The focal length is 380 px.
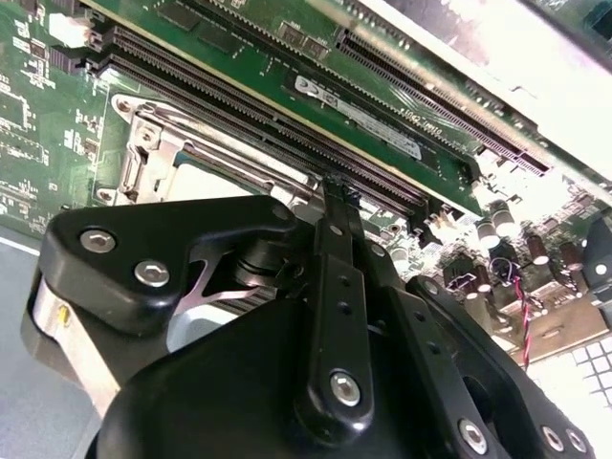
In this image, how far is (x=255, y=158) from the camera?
6.16 inches

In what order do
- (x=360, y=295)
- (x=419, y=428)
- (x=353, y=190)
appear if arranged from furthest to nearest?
(x=353, y=190) → (x=360, y=295) → (x=419, y=428)

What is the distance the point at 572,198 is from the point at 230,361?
0.154 metres

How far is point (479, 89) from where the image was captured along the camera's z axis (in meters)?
0.060

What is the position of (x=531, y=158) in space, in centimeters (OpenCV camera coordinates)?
(8.0, -2.4, 13.2)

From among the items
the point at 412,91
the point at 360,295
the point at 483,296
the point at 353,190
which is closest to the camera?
the point at 360,295

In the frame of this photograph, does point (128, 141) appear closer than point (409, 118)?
No

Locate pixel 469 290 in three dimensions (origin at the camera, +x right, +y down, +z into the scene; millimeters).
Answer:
(81, 31, 186)

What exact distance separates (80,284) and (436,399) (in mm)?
67

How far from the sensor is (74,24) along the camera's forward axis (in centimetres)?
11.1

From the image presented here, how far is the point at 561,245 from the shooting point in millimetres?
170

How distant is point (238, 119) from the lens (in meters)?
0.141

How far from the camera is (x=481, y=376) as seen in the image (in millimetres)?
93

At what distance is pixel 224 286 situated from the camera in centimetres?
10.6

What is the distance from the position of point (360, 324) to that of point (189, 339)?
0.177 metres

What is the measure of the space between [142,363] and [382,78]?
11.1 cm

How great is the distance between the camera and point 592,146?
0.062m

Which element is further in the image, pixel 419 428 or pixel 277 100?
pixel 277 100

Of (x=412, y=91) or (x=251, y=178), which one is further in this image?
(x=251, y=178)

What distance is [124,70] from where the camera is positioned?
132mm

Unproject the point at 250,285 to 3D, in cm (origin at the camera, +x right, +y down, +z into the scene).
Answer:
(-1.6, 1.7, 11.3)

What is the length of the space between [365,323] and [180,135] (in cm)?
10.8

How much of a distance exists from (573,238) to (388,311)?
12.5 cm
